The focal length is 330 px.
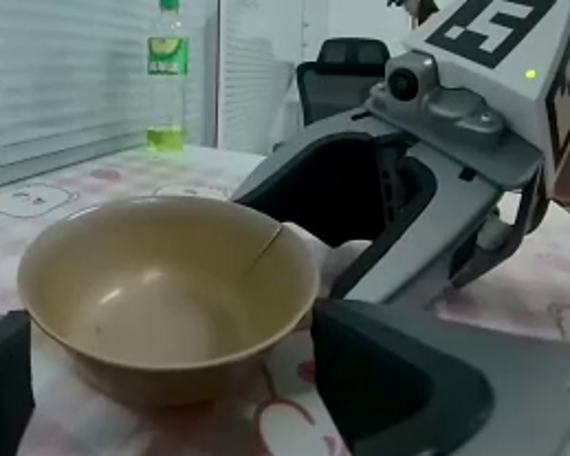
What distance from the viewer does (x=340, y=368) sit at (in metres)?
0.09

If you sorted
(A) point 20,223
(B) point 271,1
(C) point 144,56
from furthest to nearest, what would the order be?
(B) point 271,1 → (C) point 144,56 → (A) point 20,223

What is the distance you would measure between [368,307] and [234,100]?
842mm

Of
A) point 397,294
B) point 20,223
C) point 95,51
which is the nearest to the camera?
point 397,294

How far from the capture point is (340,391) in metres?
0.09

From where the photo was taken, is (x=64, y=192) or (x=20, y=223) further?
(x=64, y=192)

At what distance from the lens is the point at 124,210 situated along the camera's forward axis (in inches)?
6.07

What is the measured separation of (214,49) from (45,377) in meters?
0.73

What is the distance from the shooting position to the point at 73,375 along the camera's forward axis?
12.1 centimetres

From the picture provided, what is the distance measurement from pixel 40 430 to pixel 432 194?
7.11 inches

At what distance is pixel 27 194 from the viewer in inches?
10.24

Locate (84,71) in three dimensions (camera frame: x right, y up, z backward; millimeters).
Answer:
(-261, 205, -351)

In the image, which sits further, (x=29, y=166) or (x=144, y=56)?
(x=144, y=56)

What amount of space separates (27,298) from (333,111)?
1.57m

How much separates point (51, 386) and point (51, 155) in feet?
1.13

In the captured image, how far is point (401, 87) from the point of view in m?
0.18

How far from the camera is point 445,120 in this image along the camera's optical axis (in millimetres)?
164

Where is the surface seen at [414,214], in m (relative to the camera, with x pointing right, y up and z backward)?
(0.055, 0.004, -0.147)

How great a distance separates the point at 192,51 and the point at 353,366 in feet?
2.21

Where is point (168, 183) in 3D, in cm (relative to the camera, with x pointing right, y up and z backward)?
(-12.5, 4.5, -34.5)

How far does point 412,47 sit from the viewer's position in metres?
0.18

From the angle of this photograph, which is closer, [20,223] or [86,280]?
[86,280]

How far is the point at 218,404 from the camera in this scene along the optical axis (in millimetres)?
131
